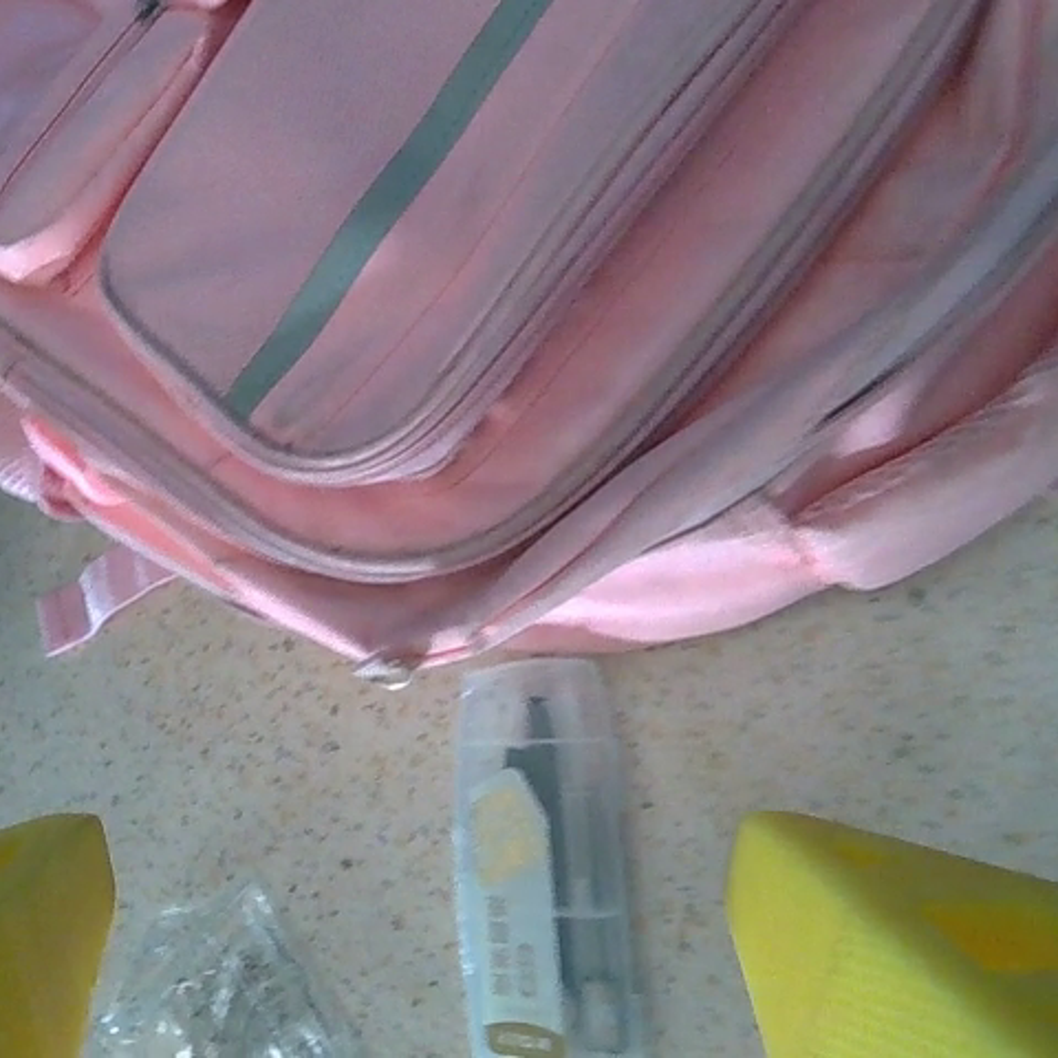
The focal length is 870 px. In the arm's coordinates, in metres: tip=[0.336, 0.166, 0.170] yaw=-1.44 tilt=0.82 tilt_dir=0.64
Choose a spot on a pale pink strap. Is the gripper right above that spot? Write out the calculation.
Pale pink strap: at (76, 611)
Spot straight below the gripper: (692, 789)
Error right in the picture ≈ -0.236 m
Error up in the picture ≈ 0.065 m
Picture right, in the arm's axes = (cos(yaw), sin(yaw)) = (cos(-1.44), sin(-1.44)) = (0.130, -0.991)
Picture up, in the arm's axes = (-sin(yaw), cos(yaw)) = (0.991, 0.130)
Move = error right · picture right + error up · picture up = -0.236 · (0.130, -0.991) + 0.065 · (0.991, 0.130) = (0.034, 0.242) m
New position = tip + move = (0.336, 0.166) + (0.034, 0.242) = (0.370, 0.408) m
Distance to move = √(0.034² + 0.242²) = 0.244 m
Lined up (within 0.02 m)? 0.244 ≥ 0.02, so no
